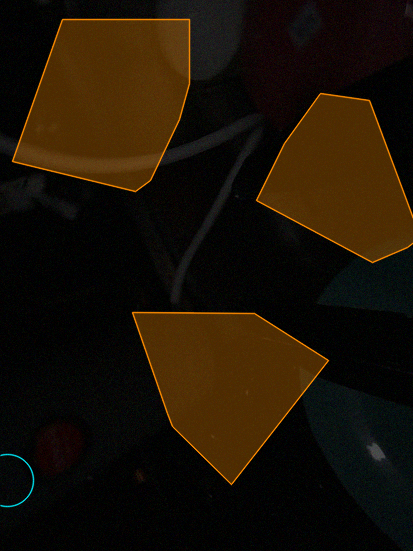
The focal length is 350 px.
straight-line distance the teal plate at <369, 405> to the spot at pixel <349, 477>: 47 millimetres
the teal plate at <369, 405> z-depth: 220 millimetres
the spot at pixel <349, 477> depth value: 219 millimetres
